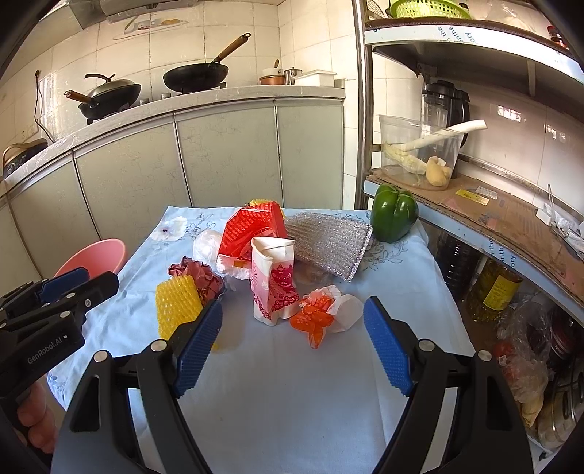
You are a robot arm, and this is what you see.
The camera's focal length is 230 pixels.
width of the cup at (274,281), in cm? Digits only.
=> 4.6
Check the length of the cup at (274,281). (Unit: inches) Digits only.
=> 3.5
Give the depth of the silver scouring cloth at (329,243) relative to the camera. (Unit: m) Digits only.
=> 0.278
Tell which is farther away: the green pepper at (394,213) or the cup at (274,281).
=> green pepper
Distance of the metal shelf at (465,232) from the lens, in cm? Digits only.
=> 34.4
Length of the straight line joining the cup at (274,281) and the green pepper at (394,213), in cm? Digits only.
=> 20.3
